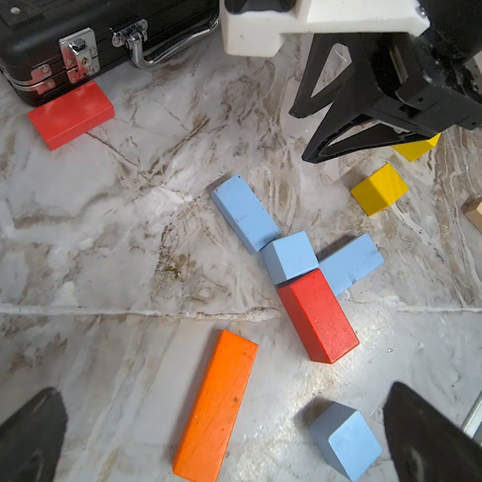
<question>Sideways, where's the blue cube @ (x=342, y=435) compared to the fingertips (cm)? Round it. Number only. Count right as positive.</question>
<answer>+8</answer>
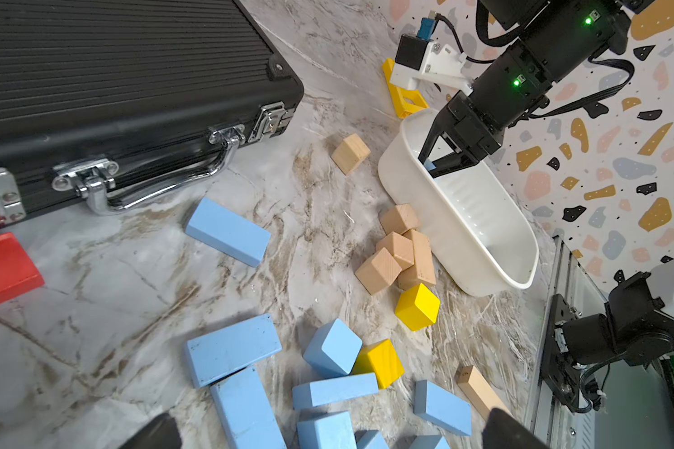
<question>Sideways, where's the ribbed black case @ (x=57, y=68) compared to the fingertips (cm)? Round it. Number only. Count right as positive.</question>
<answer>-15</answer>
